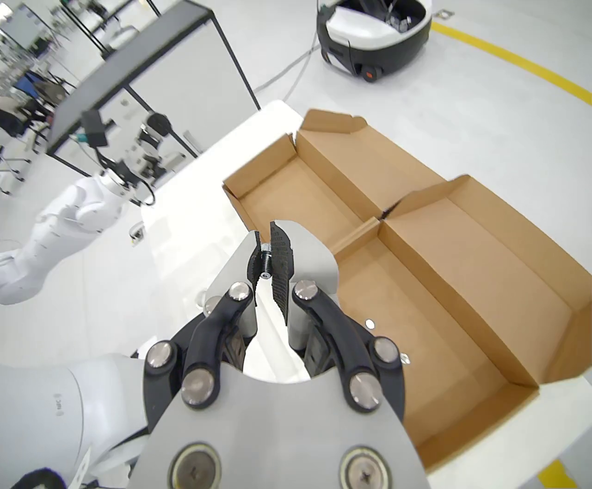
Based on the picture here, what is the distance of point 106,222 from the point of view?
18.92 inches

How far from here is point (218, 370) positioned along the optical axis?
0.201 feet

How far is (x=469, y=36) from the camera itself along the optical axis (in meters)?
1.338

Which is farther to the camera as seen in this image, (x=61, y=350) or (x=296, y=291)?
(x=61, y=350)

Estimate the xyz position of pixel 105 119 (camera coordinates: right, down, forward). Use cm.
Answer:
(-61.4, -40.2, 73.9)

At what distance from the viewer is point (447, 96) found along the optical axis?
126.0 cm

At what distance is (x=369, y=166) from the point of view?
0.512m

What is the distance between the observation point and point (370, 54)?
4.309 ft

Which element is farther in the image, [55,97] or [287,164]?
[55,97]

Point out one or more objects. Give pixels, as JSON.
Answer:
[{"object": "screw", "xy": [264, 263]}]

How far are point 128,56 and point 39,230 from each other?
2.324 feet

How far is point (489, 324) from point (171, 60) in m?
1.060

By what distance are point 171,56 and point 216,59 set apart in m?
0.152

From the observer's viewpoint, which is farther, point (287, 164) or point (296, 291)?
point (287, 164)

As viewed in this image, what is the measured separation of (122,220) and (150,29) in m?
1.555

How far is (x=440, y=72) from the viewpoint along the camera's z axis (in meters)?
1.333

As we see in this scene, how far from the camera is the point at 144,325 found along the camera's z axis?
140.8 cm

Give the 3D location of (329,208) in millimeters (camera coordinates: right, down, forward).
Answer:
(102, -63, 510)
